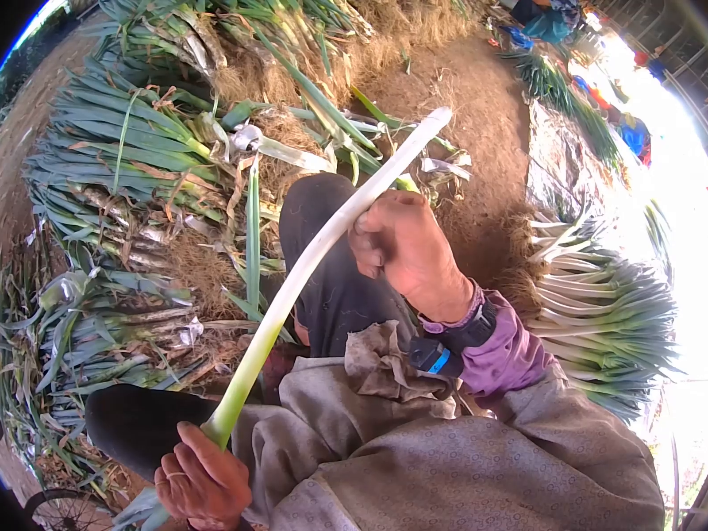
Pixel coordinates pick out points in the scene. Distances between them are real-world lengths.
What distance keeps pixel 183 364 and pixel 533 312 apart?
0.976 m

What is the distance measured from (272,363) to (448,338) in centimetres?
32.0

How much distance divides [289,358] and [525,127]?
5.192 feet

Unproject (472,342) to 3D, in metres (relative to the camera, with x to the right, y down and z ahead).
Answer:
(0.114, 0.074, 0.239)

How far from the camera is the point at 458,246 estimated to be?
0.862m

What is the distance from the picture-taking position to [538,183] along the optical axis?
1.013 metres

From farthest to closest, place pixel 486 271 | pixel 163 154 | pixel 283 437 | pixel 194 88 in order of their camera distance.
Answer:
pixel 486 271 > pixel 194 88 > pixel 163 154 > pixel 283 437

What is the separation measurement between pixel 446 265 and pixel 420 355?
87mm

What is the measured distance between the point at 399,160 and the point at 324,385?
0.277m

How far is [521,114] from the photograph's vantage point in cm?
115.1

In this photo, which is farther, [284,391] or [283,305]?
[284,391]

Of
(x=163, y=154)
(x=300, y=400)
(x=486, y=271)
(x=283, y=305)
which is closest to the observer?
(x=283, y=305)

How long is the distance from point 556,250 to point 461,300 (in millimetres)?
855

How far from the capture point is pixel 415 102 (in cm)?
94.5

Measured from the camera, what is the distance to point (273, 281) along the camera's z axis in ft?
2.265

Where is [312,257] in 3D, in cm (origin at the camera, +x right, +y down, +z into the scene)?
(-3.3, -0.6, 21.4)

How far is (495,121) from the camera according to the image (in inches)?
41.52

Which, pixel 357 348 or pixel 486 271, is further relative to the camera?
pixel 486 271

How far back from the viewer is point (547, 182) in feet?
3.430

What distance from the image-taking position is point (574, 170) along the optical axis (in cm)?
114.3

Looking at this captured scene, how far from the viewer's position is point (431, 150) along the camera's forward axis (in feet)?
2.991

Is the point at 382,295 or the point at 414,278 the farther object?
the point at 382,295

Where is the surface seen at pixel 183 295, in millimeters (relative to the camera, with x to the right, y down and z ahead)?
(-444, 75, 606)
